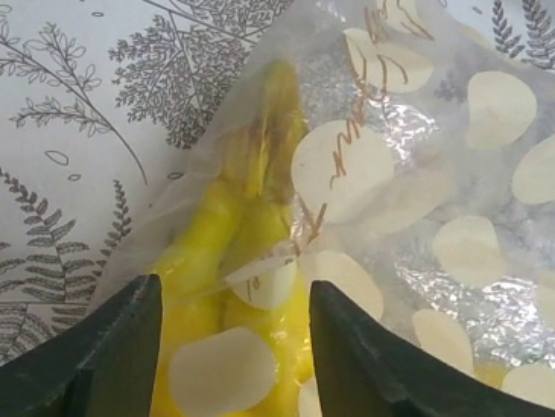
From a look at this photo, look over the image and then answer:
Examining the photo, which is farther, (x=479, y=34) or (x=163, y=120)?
(x=479, y=34)

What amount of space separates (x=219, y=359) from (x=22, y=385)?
9.6cm

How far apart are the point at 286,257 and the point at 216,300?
24 millimetres

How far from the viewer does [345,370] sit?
0.327 ft

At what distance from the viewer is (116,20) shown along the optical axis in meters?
0.22

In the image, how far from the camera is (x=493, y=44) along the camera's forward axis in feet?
0.90

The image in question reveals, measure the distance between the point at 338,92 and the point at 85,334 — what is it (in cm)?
11.9

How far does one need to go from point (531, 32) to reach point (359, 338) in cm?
23.1

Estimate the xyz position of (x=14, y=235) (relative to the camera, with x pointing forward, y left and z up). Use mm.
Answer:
(209, 95, -10)

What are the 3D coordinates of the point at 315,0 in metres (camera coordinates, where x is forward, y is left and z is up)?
(0.225, -0.014, 0.077)

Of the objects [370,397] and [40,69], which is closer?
[370,397]

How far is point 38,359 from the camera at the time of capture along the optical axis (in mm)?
89

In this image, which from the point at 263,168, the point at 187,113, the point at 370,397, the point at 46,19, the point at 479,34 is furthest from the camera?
the point at 479,34

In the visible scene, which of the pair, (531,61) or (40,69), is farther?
(531,61)

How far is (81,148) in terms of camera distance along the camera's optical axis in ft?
0.71

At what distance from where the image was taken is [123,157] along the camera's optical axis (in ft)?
0.72

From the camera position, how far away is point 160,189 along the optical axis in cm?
22.6

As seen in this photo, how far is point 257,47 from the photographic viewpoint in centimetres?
23.0

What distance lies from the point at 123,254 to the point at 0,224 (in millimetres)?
45

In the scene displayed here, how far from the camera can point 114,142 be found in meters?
0.22

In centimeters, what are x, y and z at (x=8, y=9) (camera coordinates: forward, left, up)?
(20.2, 9.4, 6.9)

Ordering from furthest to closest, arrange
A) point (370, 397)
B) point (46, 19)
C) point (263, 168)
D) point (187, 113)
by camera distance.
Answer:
point (187, 113), point (46, 19), point (263, 168), point (370, 397)

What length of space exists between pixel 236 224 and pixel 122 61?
0.285 feet
